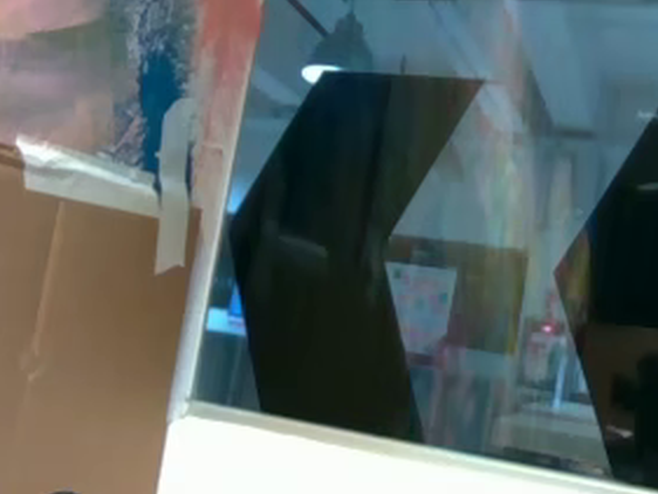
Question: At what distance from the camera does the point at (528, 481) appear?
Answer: 0.77m

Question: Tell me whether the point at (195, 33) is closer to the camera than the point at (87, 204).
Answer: no

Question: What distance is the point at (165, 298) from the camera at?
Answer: 0.88m

